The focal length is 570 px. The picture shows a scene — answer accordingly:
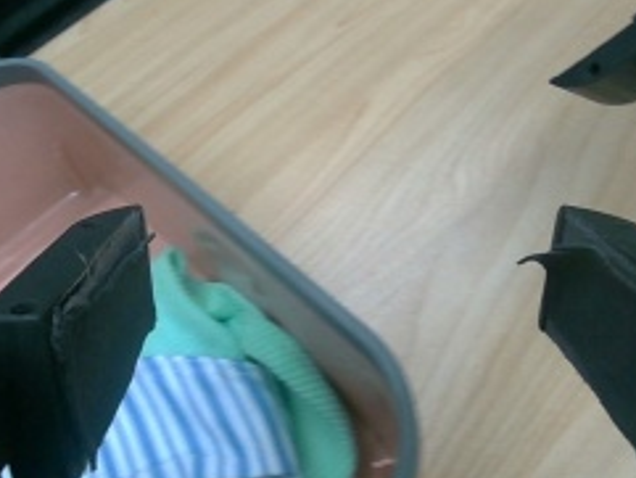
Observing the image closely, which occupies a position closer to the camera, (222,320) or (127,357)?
(127,357)

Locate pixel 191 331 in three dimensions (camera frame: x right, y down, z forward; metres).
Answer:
(-0.053, 0.039, 0.239)

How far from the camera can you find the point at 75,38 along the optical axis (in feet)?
1.403

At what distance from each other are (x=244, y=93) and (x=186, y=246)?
134 millimetres

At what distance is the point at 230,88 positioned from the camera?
36.1 cm

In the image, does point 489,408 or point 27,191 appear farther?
point 27,191

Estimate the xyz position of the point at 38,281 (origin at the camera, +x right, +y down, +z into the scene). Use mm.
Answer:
(-39, 6, 79)

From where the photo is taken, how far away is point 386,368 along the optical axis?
14.9cm

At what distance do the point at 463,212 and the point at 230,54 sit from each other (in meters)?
0.196

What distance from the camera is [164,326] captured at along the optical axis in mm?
241

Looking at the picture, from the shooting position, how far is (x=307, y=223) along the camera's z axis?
293 mm

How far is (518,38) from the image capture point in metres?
0.335

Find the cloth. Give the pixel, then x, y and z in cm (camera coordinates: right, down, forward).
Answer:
(207,410), at (-4.2, 6.5, 21.6)

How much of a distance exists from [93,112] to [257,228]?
100mm

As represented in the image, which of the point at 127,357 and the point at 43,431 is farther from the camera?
the point at 127,357

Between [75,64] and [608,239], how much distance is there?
40.7 centimetres

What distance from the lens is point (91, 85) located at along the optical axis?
39.2 centimetres

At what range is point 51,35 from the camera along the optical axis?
1.679 metres
